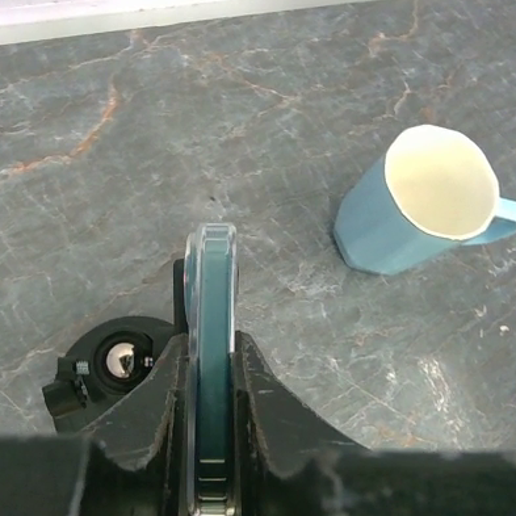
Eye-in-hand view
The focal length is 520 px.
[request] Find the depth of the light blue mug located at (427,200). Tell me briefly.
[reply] The range from the camera to the light blue mug located at (427,200) is 34.7 cm.
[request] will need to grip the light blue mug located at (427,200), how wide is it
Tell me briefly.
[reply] Measured across, the light blue mug located at (427,200) comes to 11.3 cm.
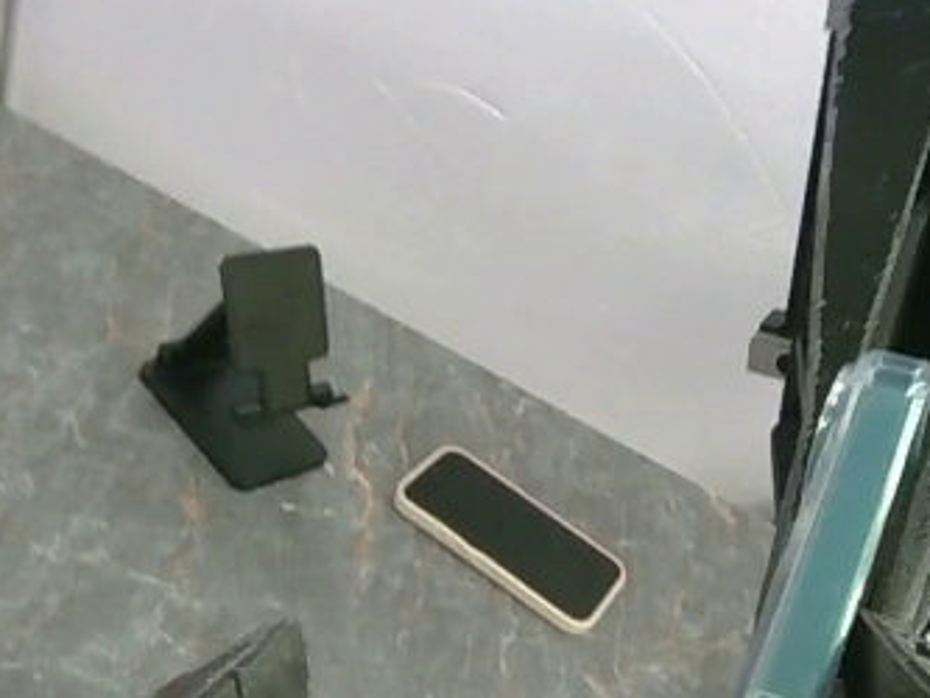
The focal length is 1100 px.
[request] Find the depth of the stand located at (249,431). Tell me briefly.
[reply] The range from the camera to the stand located at (249,431) is 67.3 cm.
